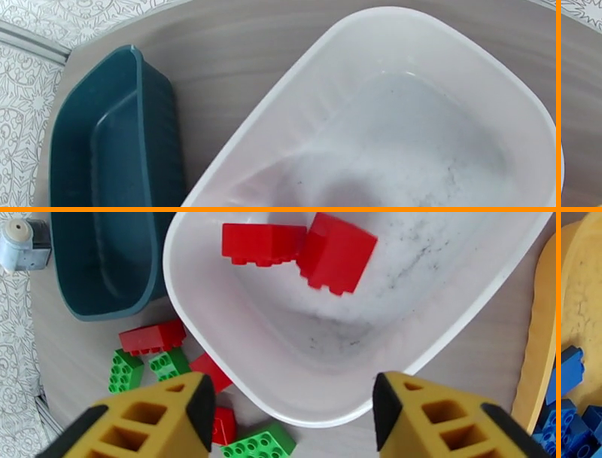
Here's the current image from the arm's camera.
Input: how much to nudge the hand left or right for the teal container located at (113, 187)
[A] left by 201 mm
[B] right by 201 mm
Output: A
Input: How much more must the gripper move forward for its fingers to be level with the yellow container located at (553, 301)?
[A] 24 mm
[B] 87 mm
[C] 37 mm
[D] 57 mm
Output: C
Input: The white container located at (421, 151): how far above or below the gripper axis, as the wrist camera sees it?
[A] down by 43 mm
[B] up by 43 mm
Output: B
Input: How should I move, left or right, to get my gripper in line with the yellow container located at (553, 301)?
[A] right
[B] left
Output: A
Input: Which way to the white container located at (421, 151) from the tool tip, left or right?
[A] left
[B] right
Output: B
